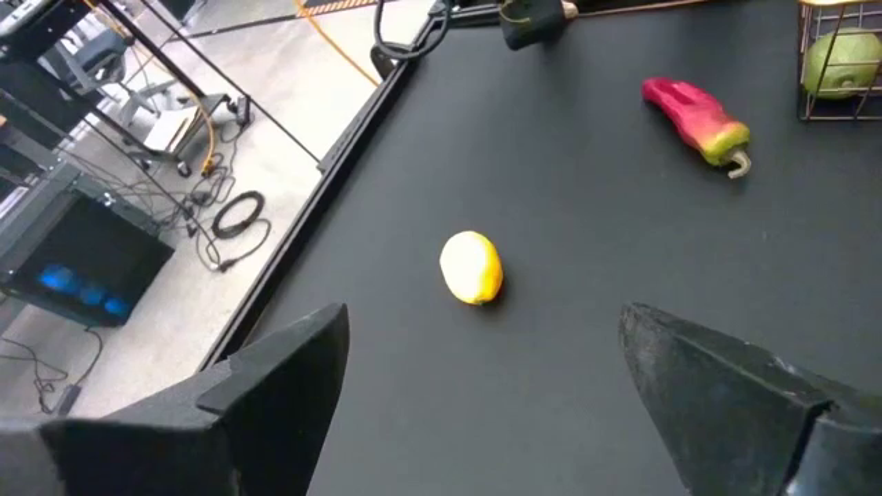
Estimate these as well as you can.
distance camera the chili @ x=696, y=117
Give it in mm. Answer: Maybe 362 millimetres.
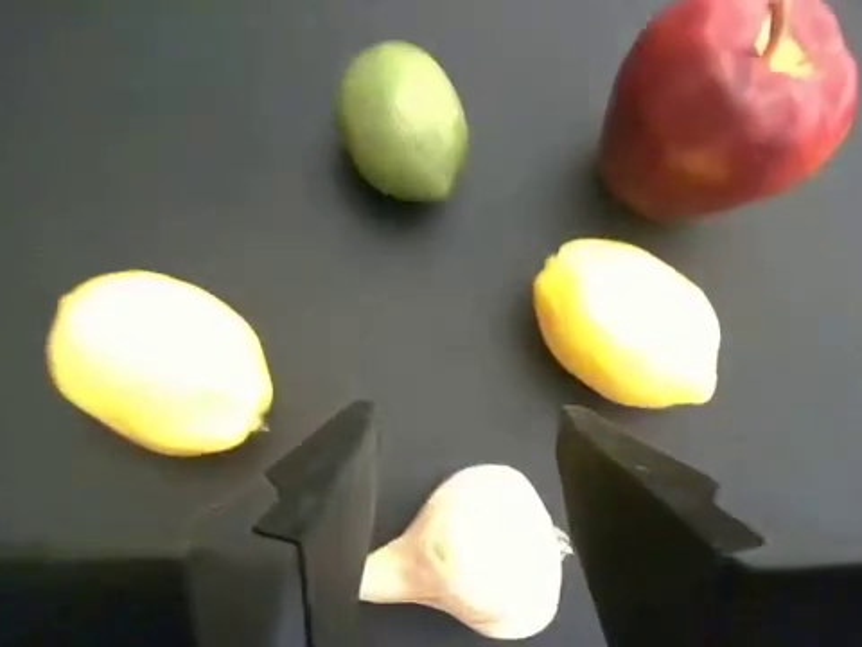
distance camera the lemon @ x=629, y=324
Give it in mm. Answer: Maybe 185 millimetres.
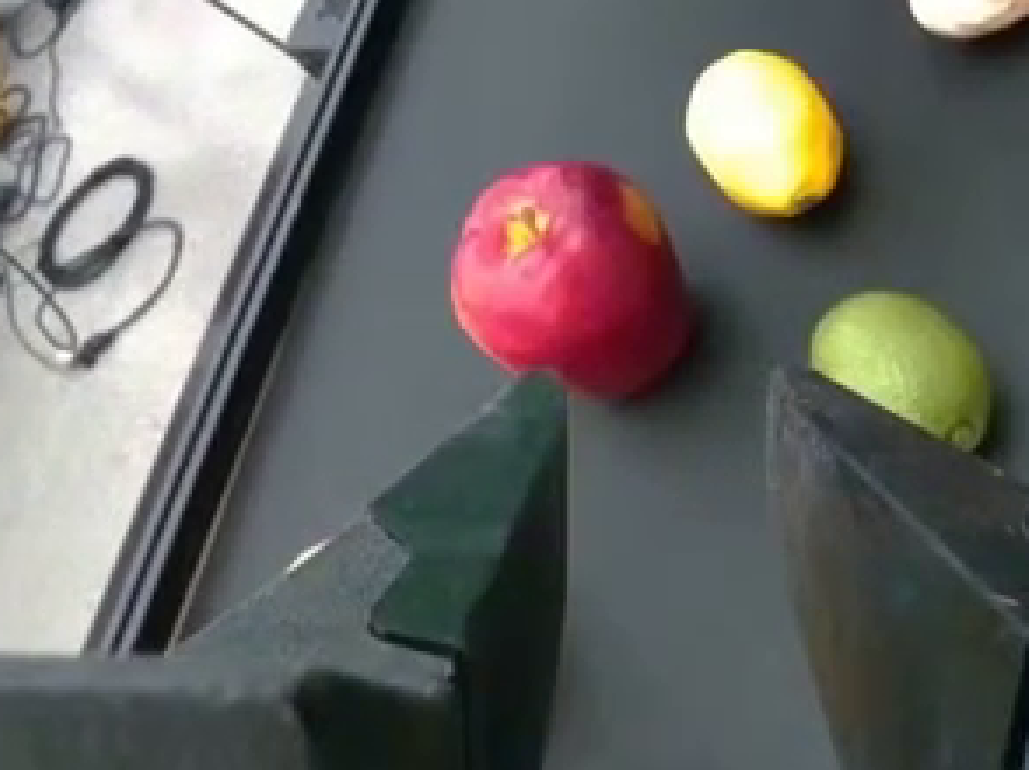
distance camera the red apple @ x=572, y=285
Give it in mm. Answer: Maybe 360 millimetres.
